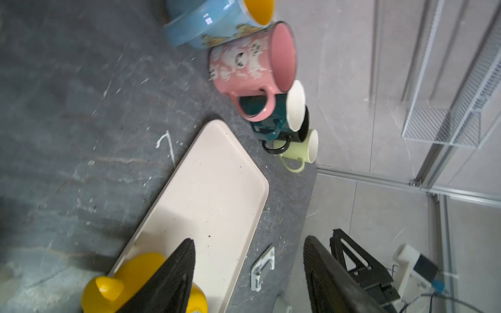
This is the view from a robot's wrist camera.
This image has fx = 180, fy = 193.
to reach the yellow mug seen at (130, 279) the gripper should move how much each direction in its frame
=> 12.9 cm to the left, then 11.5 cm down, then 5.0 cm forward
